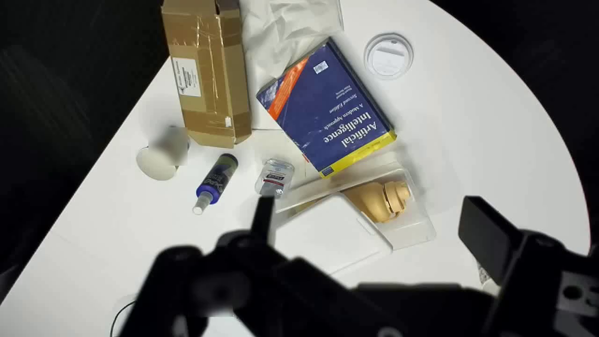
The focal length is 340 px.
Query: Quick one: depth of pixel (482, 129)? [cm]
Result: 71.9 centimeters
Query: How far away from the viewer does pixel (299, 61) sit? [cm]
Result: 66.9 centimeters
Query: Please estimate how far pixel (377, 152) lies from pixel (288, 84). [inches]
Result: 10.1 inches
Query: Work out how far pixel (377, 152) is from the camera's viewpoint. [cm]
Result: 78.2 centimeters
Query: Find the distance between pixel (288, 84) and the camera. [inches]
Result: 27.0 inches
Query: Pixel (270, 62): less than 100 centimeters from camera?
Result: Yes
